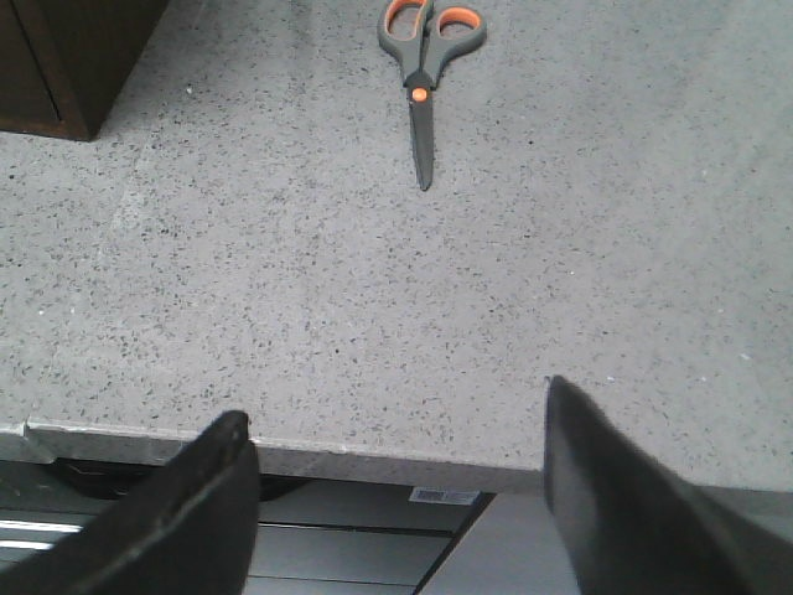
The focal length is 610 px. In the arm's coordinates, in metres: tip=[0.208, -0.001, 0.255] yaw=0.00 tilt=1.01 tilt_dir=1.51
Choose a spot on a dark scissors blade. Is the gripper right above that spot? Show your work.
Dark scissors blade: pixel (423, 135)
Where the gripper would land: below the picture
Gap right in the picture ≈ 0.027 m
Gap up in the picture ≈ 0.261 m
Picture right, in the arm's axes = (cos(yaw), sin(yaw)) = (cos(0.00), sin(0.00)) = (1.000, 0.000)
Picture up, in the arm's axes = (-sin(yaw), cos(yaw)) = (0.000, 1.000)
Move = gap right × picture right + gap up × picture up = 0.027 × (1.000, 0.000) + 0.261 × (0.000, 1.000) = (0.027, 0.261) m
Goal = tip + move = (0.208, -0.001) + (0.027, 0.261) = (0.235, 0.260) m
Length of the move = √(0.027² + 0.261²) = 0.262 m
Lined up (within 0.02 m)? 0.262 ≥ 0.02, so no
